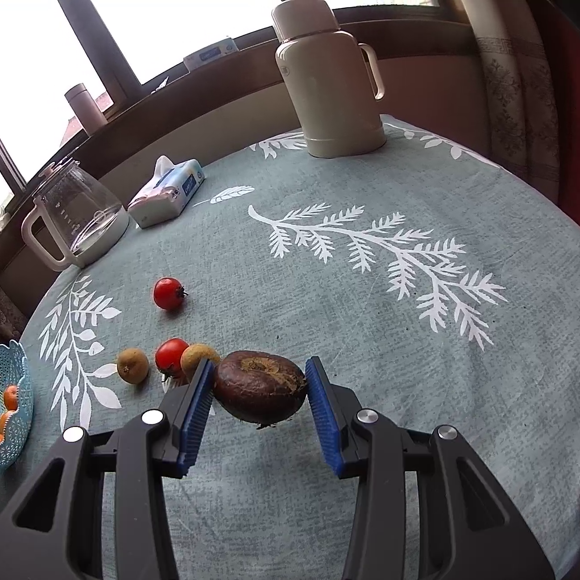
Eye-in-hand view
Q: Which would be the incorrect pick if the instruction was 'take the one on the left in this view', the white handle located at [379, 83] or the red cherry tomato located at [169, 292]?
[A] the white handle
[B] the red cherry tomato
A: A
Q: If the dark brown wrinkled fruit located at [258, 387] is towed to the right on screen, is it being pulled toward the small tan fruit located at [132, 363]?
[A] yes
[B] no
A: B
Q: Interpolating halfway from the small tan fruit located at [132, 363] toward the white handle located at [379, 83], is the new point to the left or right of where you started?
[A] left
[B] right
A: B
Q: After mirroring the image top-to-bottom, which would appear higher, the white handle located at [379, 83] or the dark brown wrinkled fruit located at [258, 387]?
[A] the white handle
[B] the dark brown wrinkled fruit
A: B
Q: To make 'the red cherry tomato located at [169, 292] is ___ the camera than the dark brown wrinkled fruit located at [258, 387]' true, which would you put in the blank, closer to or farther from?
[A] farther from
[B] closer to
A: A
